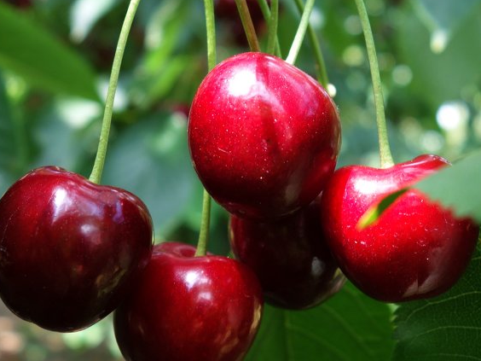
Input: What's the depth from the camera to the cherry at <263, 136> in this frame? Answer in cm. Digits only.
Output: 18.6
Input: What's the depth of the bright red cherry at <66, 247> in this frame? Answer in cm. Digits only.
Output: 18.8
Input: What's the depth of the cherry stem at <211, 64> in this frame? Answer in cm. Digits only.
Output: 20.7
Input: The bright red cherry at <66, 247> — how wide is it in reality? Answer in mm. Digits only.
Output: 25
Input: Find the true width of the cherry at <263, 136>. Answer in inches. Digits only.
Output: 0.9
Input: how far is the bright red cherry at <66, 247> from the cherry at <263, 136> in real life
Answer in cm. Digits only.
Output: 3.5
